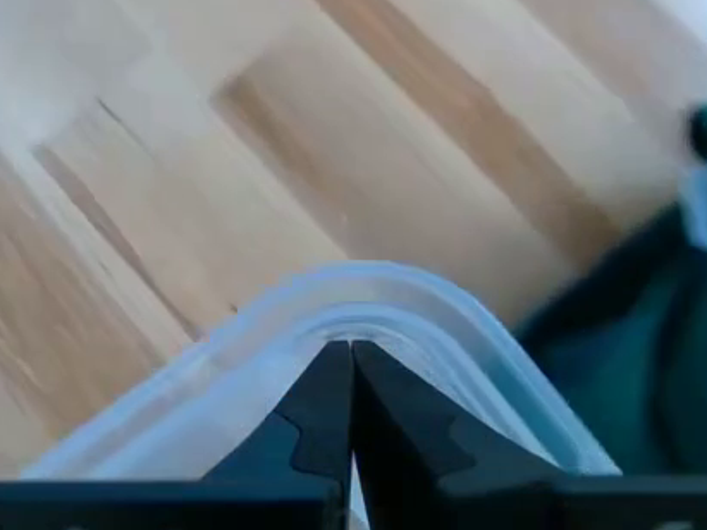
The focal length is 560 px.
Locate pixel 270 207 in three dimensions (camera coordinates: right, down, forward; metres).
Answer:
(-0.023, -0.016, 0.153)

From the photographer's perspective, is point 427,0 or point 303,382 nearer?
point 303,382

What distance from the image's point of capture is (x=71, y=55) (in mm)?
152

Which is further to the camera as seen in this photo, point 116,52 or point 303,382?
point 116,52

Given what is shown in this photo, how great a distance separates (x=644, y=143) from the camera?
0.545 feet

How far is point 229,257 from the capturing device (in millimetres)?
150

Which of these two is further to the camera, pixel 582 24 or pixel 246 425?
pixel 582 24

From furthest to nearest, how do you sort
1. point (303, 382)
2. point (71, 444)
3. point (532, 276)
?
point (532, 276) → point (71, 444) → point (303, 382)

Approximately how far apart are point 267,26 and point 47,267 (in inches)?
3.58

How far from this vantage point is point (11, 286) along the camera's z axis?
0.469 feet

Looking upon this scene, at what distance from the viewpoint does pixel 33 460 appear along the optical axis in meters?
0.139

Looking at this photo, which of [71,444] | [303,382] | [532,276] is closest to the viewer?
[303,382]

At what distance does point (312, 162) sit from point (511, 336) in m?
0.071

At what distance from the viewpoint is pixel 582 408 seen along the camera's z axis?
147mm

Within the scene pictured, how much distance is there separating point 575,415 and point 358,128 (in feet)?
0.308

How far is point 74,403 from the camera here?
0.141 m

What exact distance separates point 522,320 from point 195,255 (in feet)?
0.293

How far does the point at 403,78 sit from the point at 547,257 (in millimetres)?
64

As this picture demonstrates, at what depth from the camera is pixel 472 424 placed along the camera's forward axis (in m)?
0.075

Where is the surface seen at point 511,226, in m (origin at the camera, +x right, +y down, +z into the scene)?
(0.043, -0.011, 0.159)

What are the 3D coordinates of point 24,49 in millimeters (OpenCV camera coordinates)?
(-93, -61, 151)

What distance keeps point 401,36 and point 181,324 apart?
0.333 ft

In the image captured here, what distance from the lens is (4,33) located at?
15.1cm
